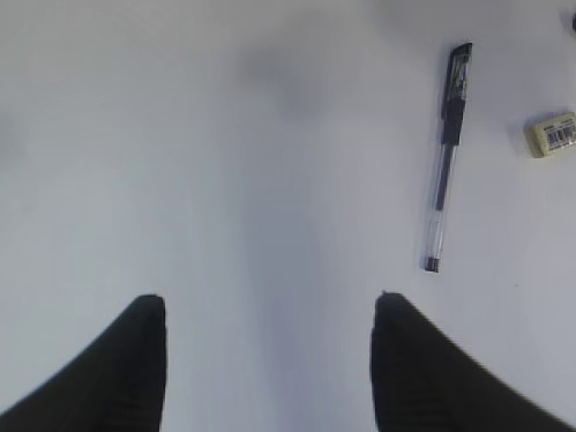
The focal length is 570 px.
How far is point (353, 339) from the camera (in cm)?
35.9
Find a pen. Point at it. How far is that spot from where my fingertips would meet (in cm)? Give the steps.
Where the fingertips would meet: at (270, 335), depth ≈ 12.0 cm
Pen: at (453, 106), depth ≈ 37.1 cm
Forward = object depth - fingertip depth = 37.1 - 12.0 = 25.1 cm
Right of the fingertips ≈ 12.3 cm
Down from the fingertips ≈ -8.3 cm
Total distance = sqrt(forward^2 + right^2 + down^2) = sqrt(25.1^2 + 12.3^2 + (-8.3)^2) = 29.2 cm
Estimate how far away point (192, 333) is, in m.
0.344
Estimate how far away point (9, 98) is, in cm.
33.5
